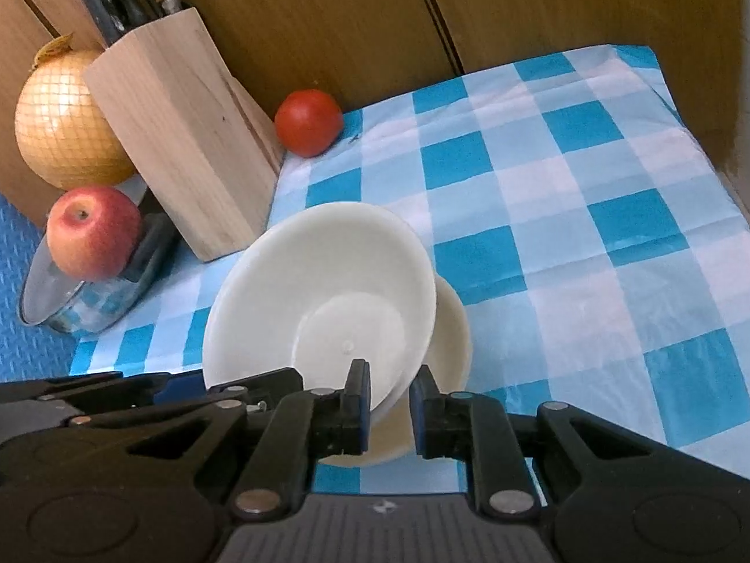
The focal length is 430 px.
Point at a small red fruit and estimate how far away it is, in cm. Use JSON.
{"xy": [307, 120], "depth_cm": 39.0}
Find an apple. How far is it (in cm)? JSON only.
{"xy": [95, 224], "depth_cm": 27.4}
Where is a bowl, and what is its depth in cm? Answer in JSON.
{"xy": [333, 287], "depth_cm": 19.9}
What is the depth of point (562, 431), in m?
0.076
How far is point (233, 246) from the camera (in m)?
0.380
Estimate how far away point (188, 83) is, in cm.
30.8
